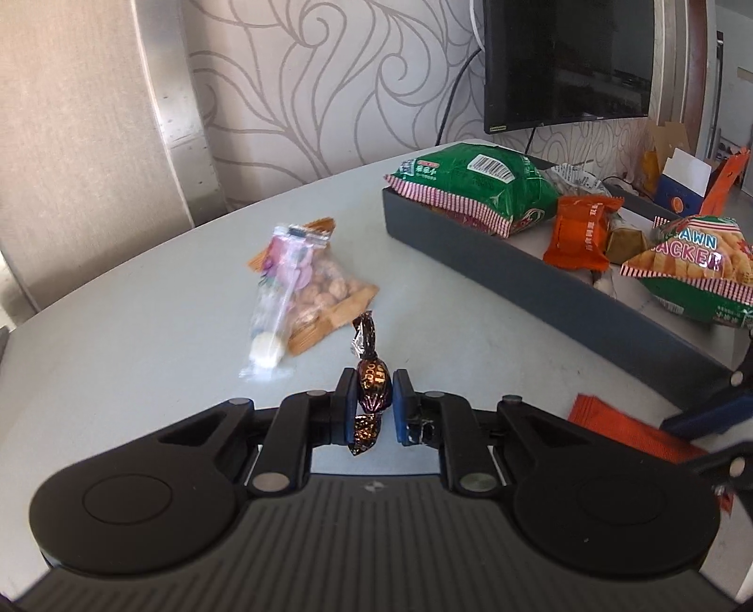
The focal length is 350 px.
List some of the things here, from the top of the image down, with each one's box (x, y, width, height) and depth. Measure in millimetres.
1. black television: [484, 0, 171, 134]; 526 mm
2. green snack bag: [385, 143, 173, 95]; 204 mm
3. dark gray box: [383, 188, 349, 222]; 141 mm
4. orange snack packet: [543, 195, 81, 77]; 212 mm
5. nut snack packet: [248, 217, 130, 139]; 212 mm
6. clear wrapped lollipop: [240, 225, 88, 151]; 209 mm
7. red snack packet: [568, 394, 166, 121]; 144 mm

